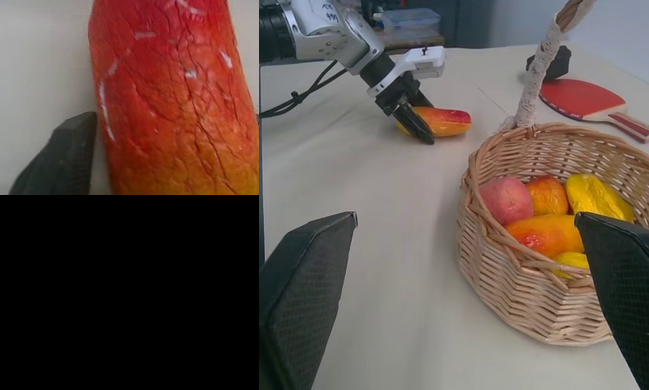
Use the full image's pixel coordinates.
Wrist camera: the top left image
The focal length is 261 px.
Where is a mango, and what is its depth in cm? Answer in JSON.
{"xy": [178, 113], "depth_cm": 6.5}
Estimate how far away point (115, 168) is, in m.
0.069
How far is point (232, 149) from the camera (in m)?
0.064
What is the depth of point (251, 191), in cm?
6.4
